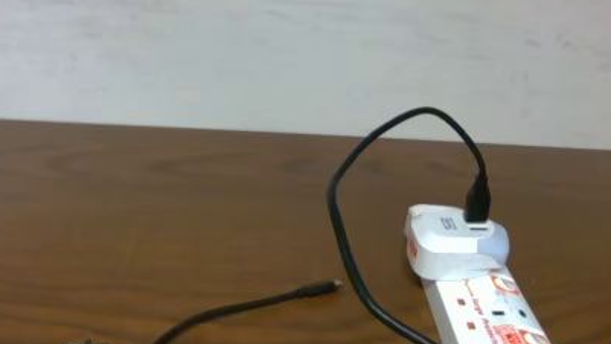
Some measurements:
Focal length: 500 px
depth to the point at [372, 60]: 58 cm
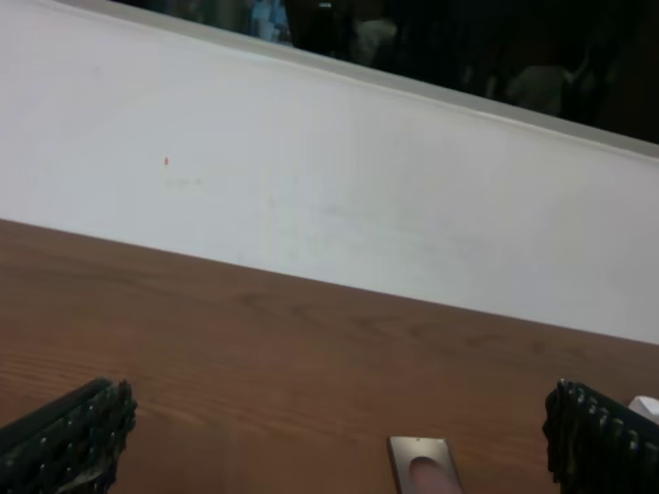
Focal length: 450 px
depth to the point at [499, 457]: 56 cm
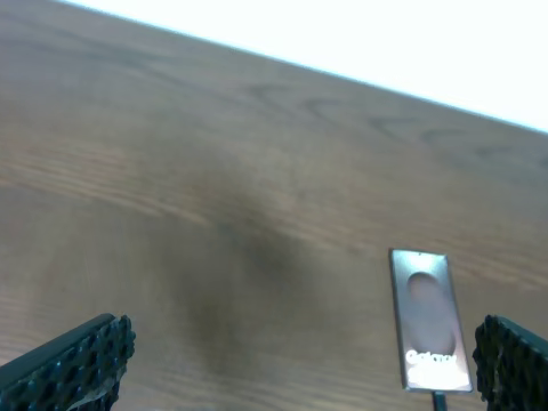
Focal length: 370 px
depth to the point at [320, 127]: 56 cm
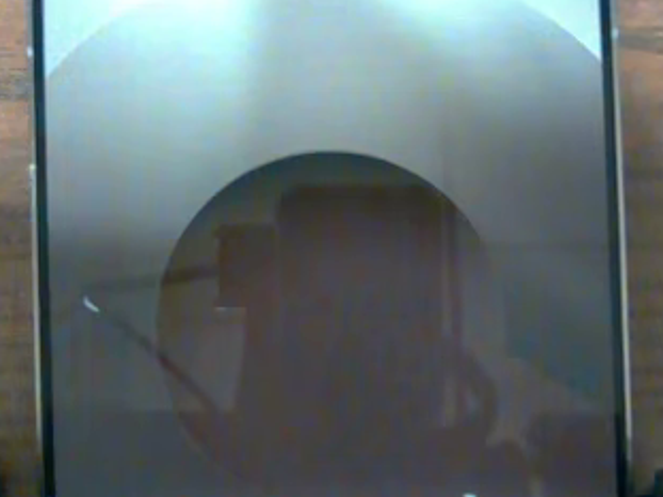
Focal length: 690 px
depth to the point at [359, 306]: 9 cm
